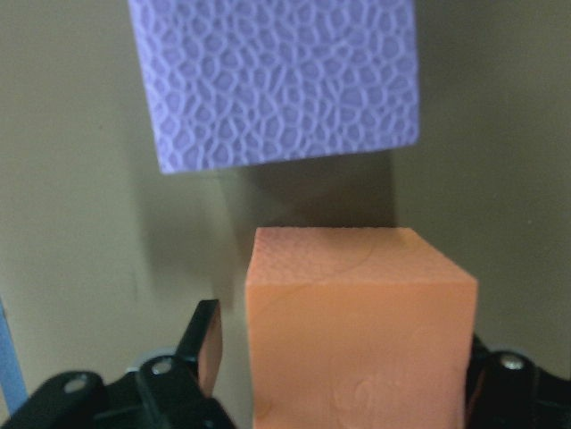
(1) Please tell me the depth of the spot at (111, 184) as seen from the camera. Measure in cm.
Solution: 15.4 centimetres
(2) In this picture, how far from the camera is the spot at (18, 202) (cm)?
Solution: 15.5 centimetres
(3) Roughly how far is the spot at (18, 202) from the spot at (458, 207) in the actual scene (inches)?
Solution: 6.6 inches
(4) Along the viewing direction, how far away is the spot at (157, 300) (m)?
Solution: 0.165 metres
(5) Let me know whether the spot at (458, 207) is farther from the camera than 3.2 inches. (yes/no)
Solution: yes
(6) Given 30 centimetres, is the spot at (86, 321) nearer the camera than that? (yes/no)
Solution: yes
